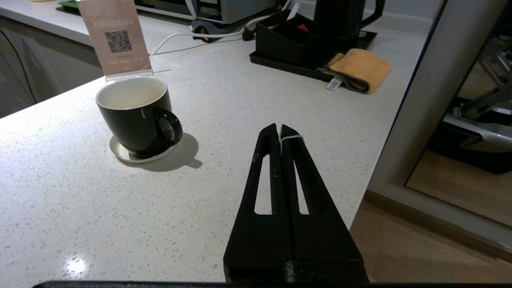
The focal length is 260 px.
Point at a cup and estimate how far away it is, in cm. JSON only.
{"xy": [134, 115], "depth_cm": 32.4}
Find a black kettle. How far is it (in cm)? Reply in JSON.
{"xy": [339, 20], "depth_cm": 66.8}
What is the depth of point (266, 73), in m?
0.60
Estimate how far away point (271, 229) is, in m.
0.08
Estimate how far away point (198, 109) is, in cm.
48.9
